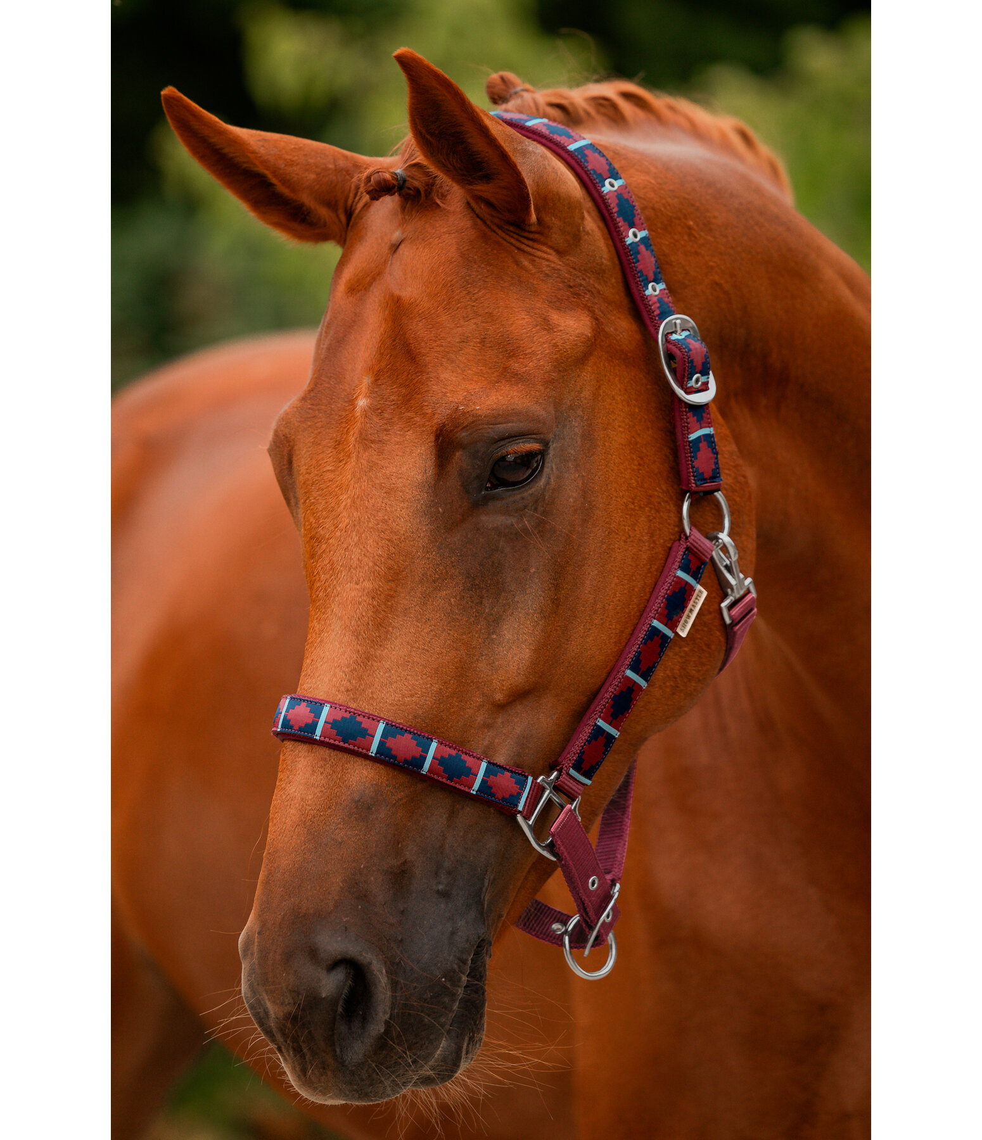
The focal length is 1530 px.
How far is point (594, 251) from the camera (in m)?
0.94
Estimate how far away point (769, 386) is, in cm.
105.3
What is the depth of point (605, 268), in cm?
94.7
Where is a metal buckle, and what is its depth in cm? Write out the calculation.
Location: (697, 381)
Opposite edges: (668, 317), (698, 405)
Apparent size = sqrt((698 - 668)^2 + (405 - 317)^2) = 93 px
True size ≈ 5.8 cm
Distance from the camera = focal length * true size / apparent size = 1530 * 5.8 / 93 = 95.4 cm
